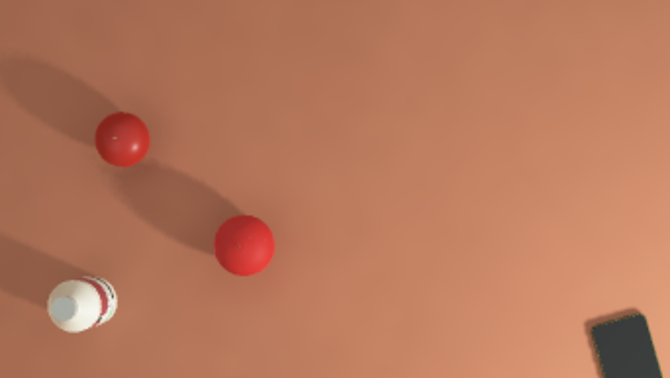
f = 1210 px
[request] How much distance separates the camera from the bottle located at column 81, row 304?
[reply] 149 centimetres
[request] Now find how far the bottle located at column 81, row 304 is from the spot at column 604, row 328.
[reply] 66 centimetres
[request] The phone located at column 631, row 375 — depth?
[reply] 154 centimetres
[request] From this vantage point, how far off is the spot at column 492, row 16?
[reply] 157 centimetres
